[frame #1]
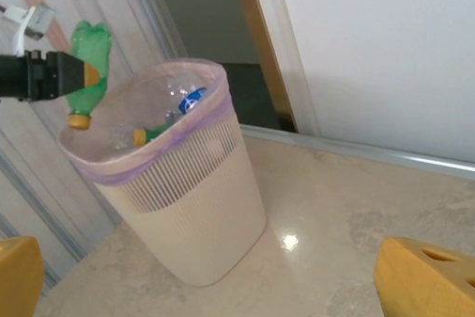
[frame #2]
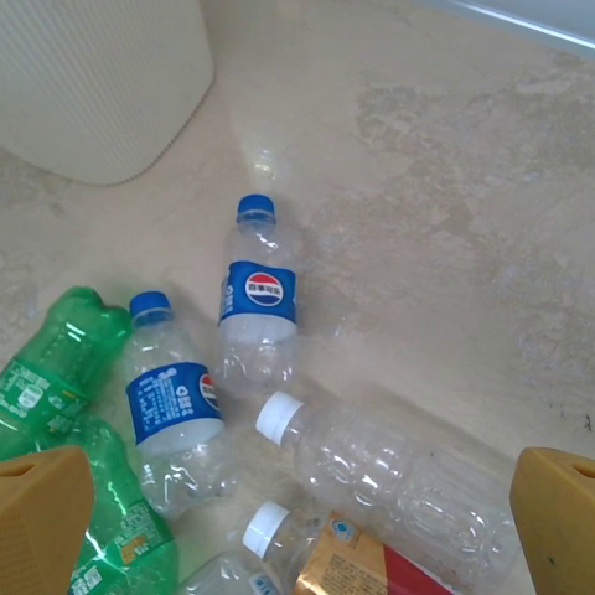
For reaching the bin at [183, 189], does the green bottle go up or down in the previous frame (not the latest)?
down
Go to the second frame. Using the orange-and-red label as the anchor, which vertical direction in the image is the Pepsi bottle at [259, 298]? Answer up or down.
up
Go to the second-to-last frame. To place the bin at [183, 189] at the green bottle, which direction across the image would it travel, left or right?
left
